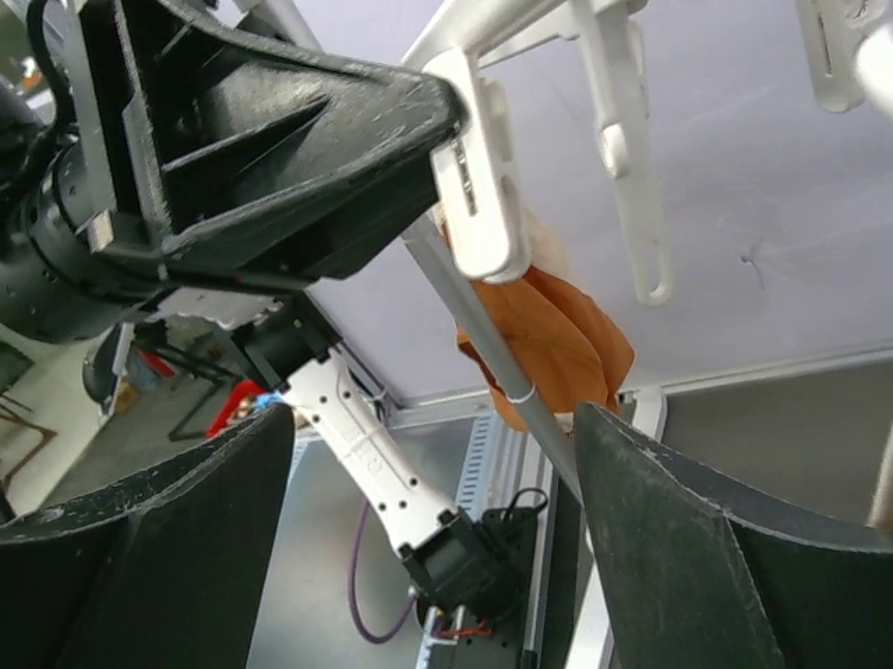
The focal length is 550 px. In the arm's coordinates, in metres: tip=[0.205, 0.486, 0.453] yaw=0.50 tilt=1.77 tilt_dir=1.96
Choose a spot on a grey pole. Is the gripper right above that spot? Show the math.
Grey pole: at (491, 350)
Going straight down, the gripper lands: below the picture
Offset right in the picture ≈ -0.029 m
Offset up in the picture ≈ 0.197 m
Picture right, in the arm's axes = (cos(yaw), sin(yaw)) = (cos(0.50), sin(0.50)) = (0.878, 0.479)
Picture up, in the arm's axes = (-sin(yaw), cos(yaw)) = (-0.479, 0.878)
Move = offset right · picture right + offset up · picture up = -0.029 · (0.878, 0.479) + 0.197 · (-0.479, 0.878) = (-0.120, 0.159) m
New position = tip + move = (0.205, 0.486) + (-0.120, 0.159) = (0.085, 0.645) m
Distance to move = √((-0.120)² + 0.159²) = 0.199 m
Lined up (within 0.02 m)? 0.199 ≥ 0.02, so no
